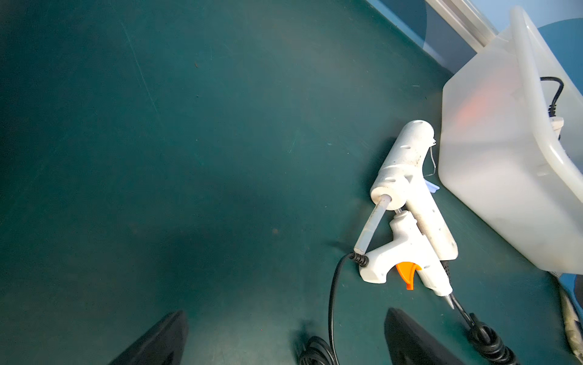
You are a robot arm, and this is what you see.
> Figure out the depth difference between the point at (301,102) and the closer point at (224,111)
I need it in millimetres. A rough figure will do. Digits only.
43
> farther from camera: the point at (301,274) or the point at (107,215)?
point at (301,274)
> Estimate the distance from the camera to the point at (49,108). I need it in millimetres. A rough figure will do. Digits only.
135
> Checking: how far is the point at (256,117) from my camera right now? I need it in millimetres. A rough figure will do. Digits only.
200
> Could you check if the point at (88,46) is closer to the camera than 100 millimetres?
no
